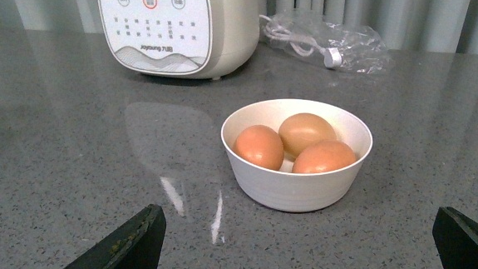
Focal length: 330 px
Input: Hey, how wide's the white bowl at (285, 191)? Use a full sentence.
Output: A grasp on the white bowl at (285, 191) requires a jaw opening of about 10.5 cm.
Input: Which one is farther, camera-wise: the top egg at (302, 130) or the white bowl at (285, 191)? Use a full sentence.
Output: Depth comparison of the top egg at (302, 130) and the white bowl at (285, 191): the farther is the top egg.
